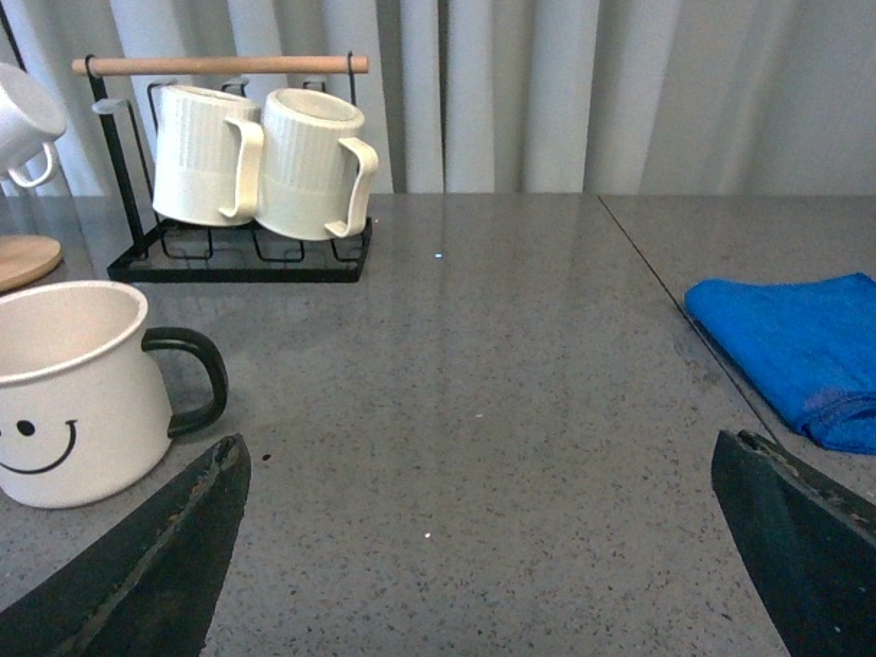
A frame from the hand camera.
so is the blue cloth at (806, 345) left of the tool tip or what
Answer in JSON. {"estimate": false}
How far the fingers are from the cup, in millimetres? No need to be exact. Answer in JSON. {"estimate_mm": 222}
How far forward, along the gripper's axis, is the blue cloth from the tips of the jaws, in millimetres? No need to be exact. Answer in JSON. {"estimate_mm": 242}
